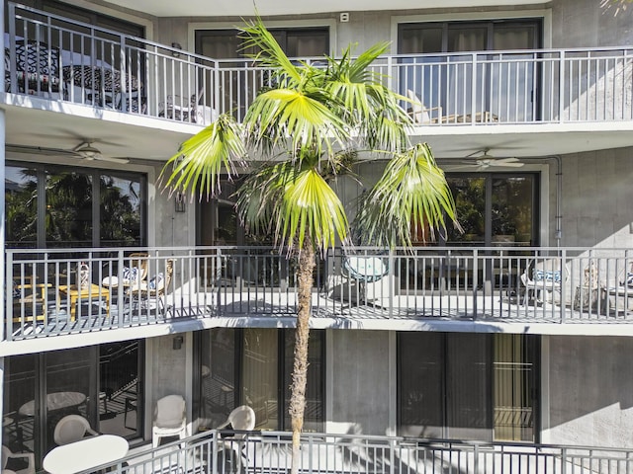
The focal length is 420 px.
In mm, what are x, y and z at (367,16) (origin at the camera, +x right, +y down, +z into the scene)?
(931, -4042, 7602)

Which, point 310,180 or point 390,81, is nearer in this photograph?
point 310,180

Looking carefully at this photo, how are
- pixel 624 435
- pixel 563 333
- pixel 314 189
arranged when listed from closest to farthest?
pixel 314 189, pixel 563 333, pixel 624 435

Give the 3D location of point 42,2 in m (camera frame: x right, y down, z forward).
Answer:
(-4.34, -3.72, 6.58)

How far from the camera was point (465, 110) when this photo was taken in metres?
6.91

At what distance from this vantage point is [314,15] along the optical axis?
7680 millimetres

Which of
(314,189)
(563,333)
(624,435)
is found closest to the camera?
(314,189)

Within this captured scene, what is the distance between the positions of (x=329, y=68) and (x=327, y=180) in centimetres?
117

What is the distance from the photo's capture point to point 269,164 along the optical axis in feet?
16.0

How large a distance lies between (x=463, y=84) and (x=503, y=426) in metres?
6.30

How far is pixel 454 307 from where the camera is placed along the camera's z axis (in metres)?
7.23

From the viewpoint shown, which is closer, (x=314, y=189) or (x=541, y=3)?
(x=314, y=189)

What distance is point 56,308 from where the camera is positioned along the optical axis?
5301 mm

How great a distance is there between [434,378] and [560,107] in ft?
17.6

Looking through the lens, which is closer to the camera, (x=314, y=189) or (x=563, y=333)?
(x=314, y=189)

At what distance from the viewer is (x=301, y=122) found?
370cm

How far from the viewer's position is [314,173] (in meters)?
4.14

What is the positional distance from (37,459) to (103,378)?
1474mm

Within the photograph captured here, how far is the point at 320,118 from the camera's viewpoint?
3787 mm

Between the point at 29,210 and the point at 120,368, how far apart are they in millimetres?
3143

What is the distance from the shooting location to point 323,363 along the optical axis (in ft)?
25.5

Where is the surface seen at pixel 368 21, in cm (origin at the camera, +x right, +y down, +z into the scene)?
(95, -396, 762)

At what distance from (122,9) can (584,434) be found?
434 inches
